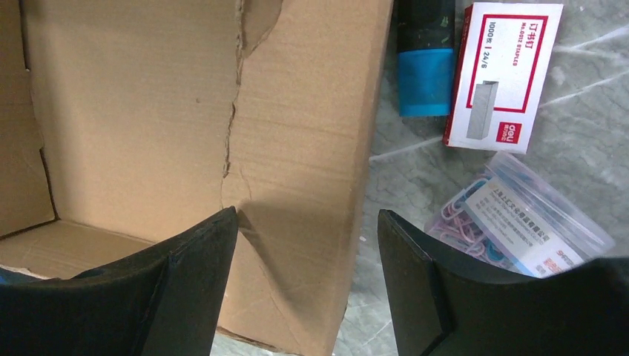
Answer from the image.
Vertical direction in the photo, the small white-and-red carton located at (509, 30) to the paper box located at (190, 105): down.
Since the paper box located at (190, 105) won't move, the small white-and-red carton located at (509, 30) must go to the left in the image to meet it.
